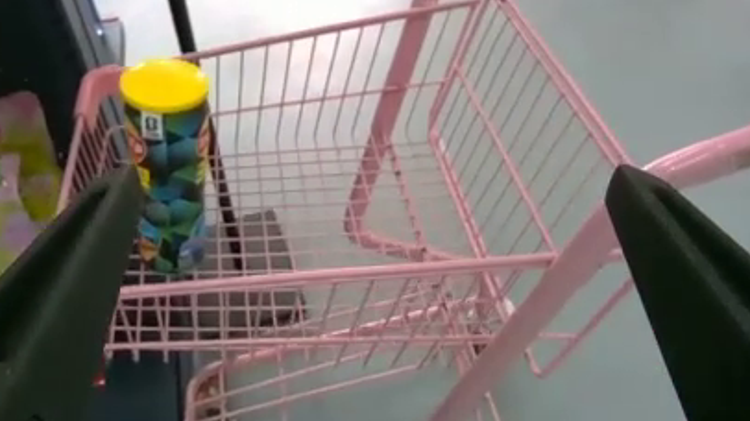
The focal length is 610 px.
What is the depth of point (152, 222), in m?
0.546
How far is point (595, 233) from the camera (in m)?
0.403
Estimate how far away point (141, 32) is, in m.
2.019
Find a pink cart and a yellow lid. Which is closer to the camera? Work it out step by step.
Pink cart: at (366, 399), depth ≈ 111.2 cm
Yellow lid: at (165, 84), depth ≈ 47.6 cm
Comparison: 47.6 < 111.2
Closer: yellow lid
